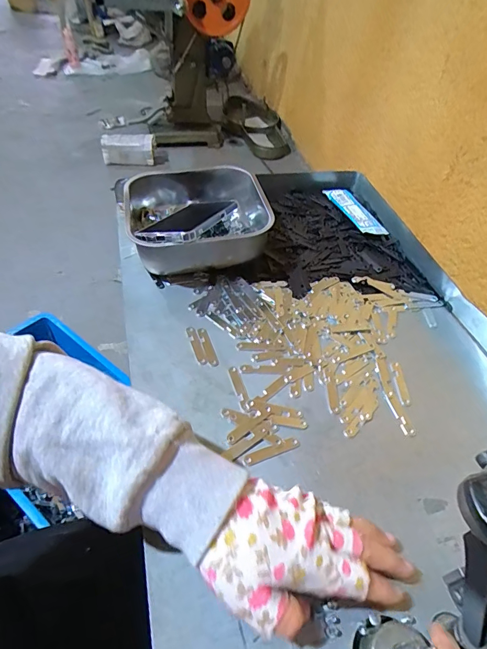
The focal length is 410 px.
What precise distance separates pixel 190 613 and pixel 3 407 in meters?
0.185

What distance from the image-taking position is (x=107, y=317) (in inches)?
66.23

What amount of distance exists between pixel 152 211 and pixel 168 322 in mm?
197

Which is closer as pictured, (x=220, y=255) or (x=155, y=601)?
(x=155, y=601)

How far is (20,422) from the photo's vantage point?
0.864 ft

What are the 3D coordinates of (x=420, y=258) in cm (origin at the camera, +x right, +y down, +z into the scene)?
(24.3, -9.0, 56.2)

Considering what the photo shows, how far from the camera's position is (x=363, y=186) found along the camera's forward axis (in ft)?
2.197

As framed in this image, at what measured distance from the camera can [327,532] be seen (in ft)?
0.908

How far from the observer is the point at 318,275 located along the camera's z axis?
535 mm

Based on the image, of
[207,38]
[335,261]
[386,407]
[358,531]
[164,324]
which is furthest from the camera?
[207,38]

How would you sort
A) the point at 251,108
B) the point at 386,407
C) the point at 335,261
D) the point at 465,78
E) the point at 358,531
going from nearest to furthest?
the point at 358,531 < the point at 386,407 < the point at 335,261 < the point at 465,78 < the point at 251,108

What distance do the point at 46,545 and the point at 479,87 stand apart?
159.1 cm

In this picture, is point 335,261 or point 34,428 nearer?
point 34,428

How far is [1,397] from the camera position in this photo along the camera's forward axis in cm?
26.1

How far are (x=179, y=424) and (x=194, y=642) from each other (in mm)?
139

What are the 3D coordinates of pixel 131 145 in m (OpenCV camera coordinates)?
(-0.594, -0.946, 2.169)

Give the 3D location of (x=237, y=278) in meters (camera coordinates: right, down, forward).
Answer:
(-0.008, -0.059, 0.526)

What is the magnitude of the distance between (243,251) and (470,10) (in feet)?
4.429

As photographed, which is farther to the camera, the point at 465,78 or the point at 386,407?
the point at 465,78

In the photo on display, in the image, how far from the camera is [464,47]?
1300mm

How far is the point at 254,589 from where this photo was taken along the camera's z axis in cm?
24.1

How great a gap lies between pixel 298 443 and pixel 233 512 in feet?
0.415

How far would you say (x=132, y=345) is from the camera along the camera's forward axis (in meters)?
0.443
